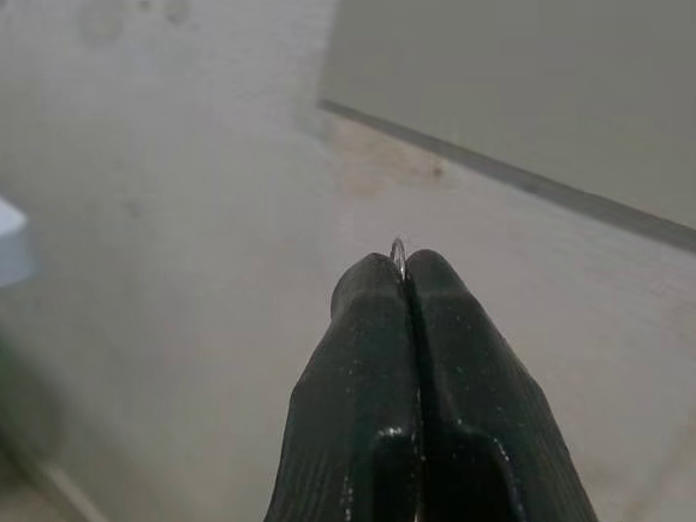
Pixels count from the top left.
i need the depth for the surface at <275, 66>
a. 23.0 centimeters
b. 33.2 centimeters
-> b
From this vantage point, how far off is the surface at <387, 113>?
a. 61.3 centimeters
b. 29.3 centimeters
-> b
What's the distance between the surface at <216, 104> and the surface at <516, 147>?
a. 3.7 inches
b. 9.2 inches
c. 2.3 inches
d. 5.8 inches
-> b
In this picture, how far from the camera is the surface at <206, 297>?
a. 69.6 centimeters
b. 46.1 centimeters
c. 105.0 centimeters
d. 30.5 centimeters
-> b
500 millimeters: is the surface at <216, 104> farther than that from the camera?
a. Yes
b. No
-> b
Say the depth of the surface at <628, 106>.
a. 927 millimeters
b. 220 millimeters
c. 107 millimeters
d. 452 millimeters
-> b
